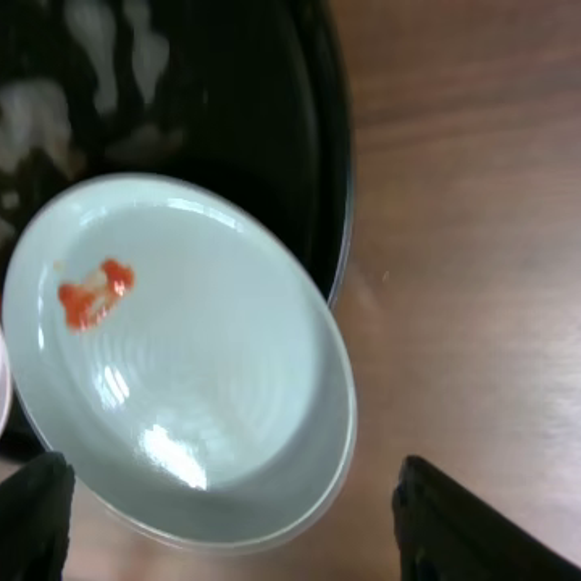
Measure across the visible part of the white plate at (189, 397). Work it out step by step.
Real size ~ 18.4 cm
Edges: (34, 219), (327, 502)
Size in the image = sqrt((327 - 34)**2 + (502 - 219)**2) = 407 px
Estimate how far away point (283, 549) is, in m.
0.32
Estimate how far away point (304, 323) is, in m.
0.23
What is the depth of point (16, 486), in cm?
7.7
